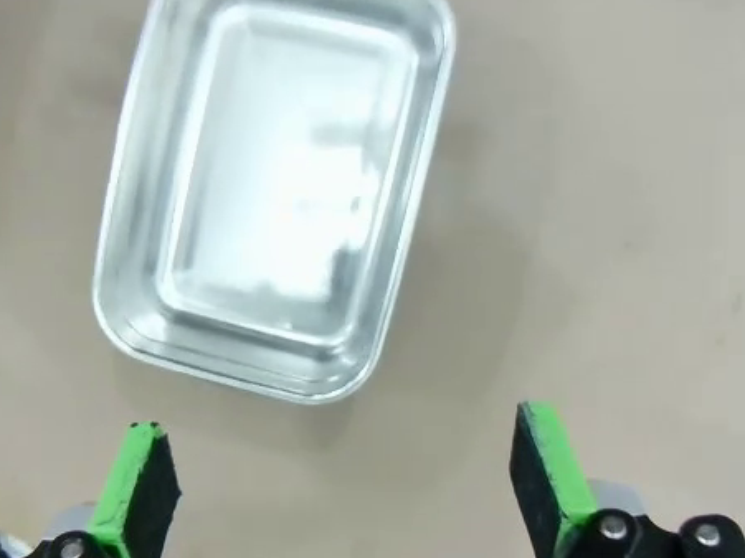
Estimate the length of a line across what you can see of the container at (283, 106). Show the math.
True size ~ 12.8 cm
Opposite edges: (118, 130), (419, 203)
Apparent size = sqrt((419 - 118)**2 + (203 - 130)**2) = 310 px
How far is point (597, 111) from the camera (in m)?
0.270
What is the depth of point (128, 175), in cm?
24.8
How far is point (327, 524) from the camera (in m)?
0.318
